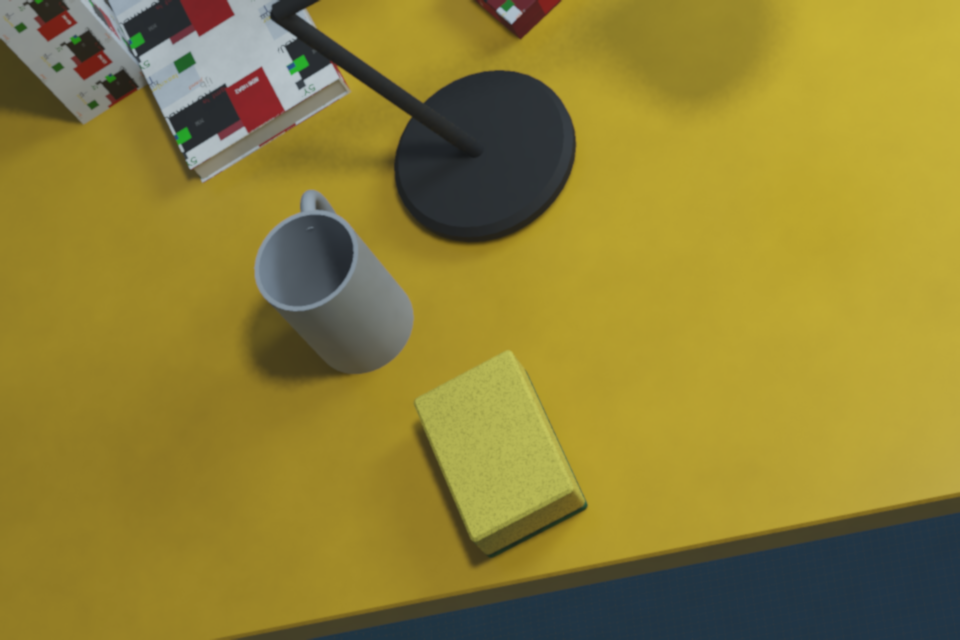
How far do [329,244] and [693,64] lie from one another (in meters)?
0.277

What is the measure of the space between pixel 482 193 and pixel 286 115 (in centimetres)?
17.5

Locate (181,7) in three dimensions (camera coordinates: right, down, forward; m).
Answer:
(-0.221, -0.231, 1.744)

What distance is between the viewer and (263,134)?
168.7 centimetres

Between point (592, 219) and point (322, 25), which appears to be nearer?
point (592, 219)

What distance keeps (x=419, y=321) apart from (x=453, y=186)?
9.6cm

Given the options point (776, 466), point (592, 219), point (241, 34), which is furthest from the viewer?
point (241, 34)

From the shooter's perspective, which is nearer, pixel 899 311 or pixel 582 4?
pixel 899 311

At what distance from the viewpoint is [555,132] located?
1.596 metres

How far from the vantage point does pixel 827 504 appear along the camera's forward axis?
4.731ft

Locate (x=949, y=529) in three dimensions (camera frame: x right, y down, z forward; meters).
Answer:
(0.470, 0.209, 2.360)

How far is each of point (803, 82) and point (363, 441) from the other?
37.8 centimetres

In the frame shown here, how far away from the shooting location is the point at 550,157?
5.214 ft

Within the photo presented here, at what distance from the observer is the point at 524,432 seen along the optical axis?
1.490 metres

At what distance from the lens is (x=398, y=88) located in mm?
1532

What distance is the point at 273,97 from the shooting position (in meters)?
1.681

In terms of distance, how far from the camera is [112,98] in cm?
174.6
